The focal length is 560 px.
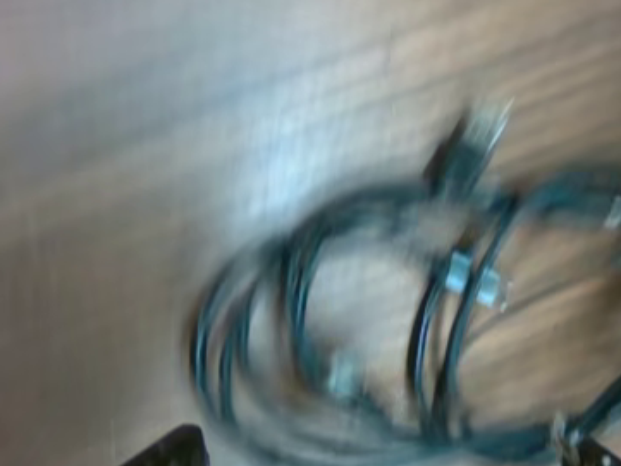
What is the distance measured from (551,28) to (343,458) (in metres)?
0.188

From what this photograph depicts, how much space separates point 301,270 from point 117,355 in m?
0.065

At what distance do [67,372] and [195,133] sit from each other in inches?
3.39

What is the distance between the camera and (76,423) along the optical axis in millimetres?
186

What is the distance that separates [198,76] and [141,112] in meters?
0.022

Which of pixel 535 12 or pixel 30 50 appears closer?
pixel 30 50

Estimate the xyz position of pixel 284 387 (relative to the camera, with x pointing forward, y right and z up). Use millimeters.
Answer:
(199, -9, -55)

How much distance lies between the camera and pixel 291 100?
0.199 metres

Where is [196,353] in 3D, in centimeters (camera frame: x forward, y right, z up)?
(19.3, -3.7, -4.1)

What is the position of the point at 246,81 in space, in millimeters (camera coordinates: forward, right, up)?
(196, -21, 51)

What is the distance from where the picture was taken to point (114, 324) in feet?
0.619

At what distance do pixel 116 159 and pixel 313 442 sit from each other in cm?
11.8

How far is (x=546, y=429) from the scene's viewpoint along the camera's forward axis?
8.67 inches

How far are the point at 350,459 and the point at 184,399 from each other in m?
0.064

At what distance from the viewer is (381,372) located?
0.206 meters

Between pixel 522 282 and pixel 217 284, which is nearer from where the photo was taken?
pixel 217 284

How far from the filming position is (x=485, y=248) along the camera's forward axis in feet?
0.701

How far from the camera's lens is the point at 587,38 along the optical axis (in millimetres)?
222

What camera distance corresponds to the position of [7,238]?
0.600ft

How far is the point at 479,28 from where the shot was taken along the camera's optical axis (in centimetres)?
21.3
